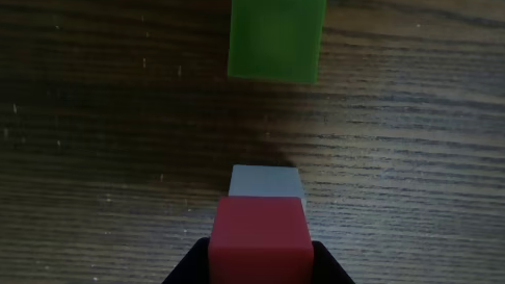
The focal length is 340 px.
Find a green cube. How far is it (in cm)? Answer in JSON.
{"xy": [277, 15], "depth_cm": 9.3}
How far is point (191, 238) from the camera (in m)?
0.144
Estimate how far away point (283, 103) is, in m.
0.126
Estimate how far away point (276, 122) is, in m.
0.128
